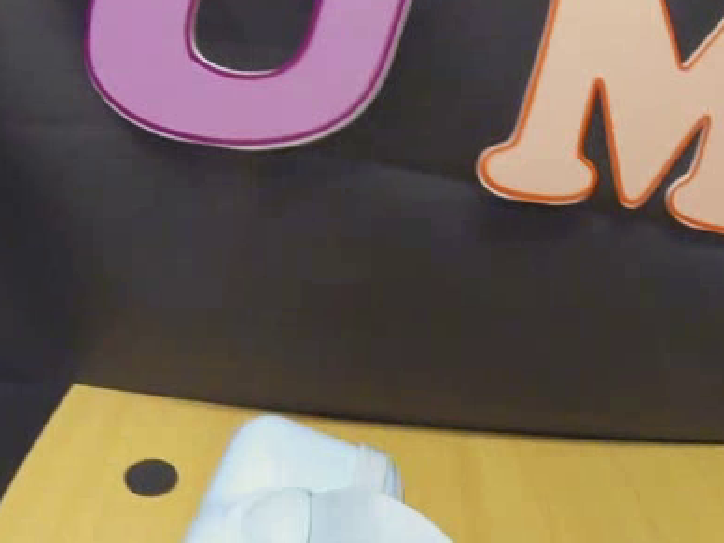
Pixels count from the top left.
How far from the camera would you say the surface at (359, 109) is? A rough figure will do.
=> 49 cm
Nearer to camera: the surface at (426, 357), or the surface at (200, 64)?
=> the surface at (200, 64)
How much distance lies between the surface at (672, 47) and the surface at (594, 355), point to point? A rough figure will do.
=> 38 cm
